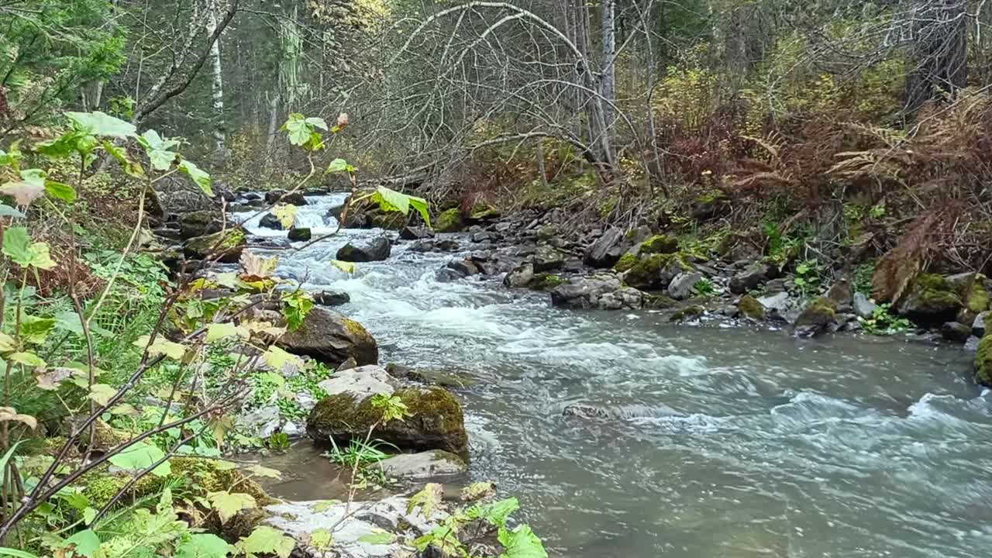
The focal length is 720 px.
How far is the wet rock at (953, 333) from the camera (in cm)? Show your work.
Edge pixels: (939, 332), (971, 332)
Real size ≈ 31.4 cm
Size in the image = 971 − 939 = 32 px
Distance = focal length × real size ÷ size in the image = 720 × 31.4 ÷ 32 = 706.5 cm
